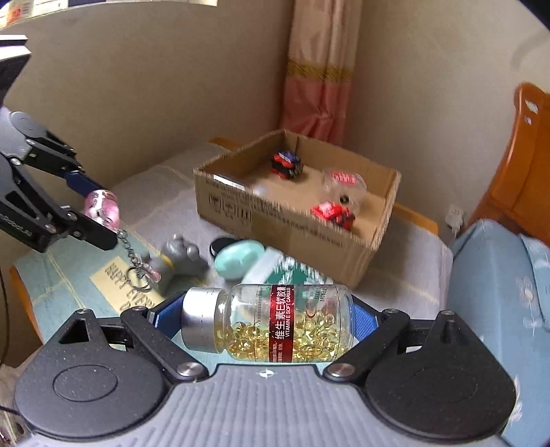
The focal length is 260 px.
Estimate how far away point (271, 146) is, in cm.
48.3
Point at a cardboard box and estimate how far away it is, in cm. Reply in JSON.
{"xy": [275, 218], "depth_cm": 30.1}
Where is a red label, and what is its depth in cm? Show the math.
Location: (281, 300)
Edge pixels: (269, 323), (293, 324)
Apparent size = √((293 − 269)² + (324 − 323)²) = 24 px
Actual size ≈ 1.0 cm
Depth = focal length × actual size / apparent size = 260 × 1.0 / 24 = 10.8 cm
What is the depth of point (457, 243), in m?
0.85
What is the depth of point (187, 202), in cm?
40.6
